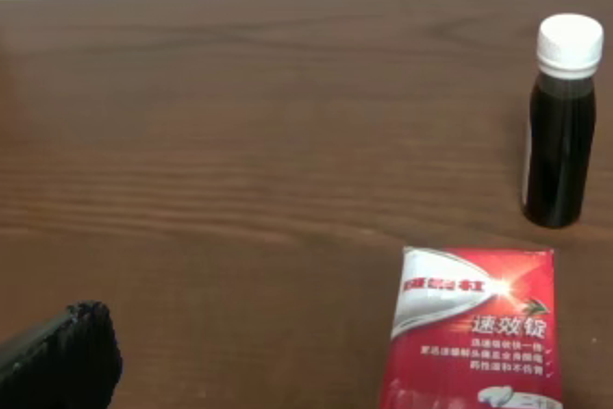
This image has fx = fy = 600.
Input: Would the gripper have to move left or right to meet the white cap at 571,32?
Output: right
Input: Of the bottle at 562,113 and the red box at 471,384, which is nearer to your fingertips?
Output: red box
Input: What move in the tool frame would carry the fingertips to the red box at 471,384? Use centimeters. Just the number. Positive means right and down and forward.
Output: [2.8, 9.3, 6.7]
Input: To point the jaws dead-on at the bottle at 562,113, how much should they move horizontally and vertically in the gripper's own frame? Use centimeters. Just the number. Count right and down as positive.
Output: [8.5, 5.5]
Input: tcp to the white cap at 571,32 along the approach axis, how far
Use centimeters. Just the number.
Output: 19.3
